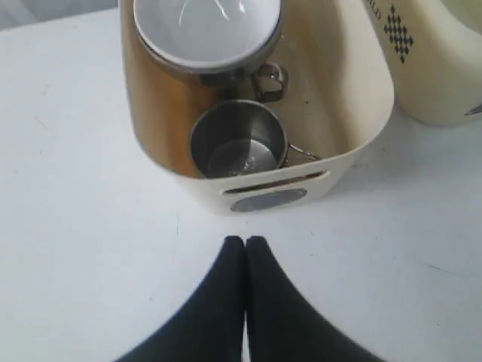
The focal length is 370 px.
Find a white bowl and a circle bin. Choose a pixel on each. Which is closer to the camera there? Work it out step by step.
White bowl: pixel (196, 34), depth ≈ 27.9 cm
Circle bin: pixel (337, 105), depth ≈ 36.3 cm
Compare the depths: 27.9 < 36.3
Closer to the camera: white bowl
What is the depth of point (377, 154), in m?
0.396
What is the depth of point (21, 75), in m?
0.465
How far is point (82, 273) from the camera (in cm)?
36.5
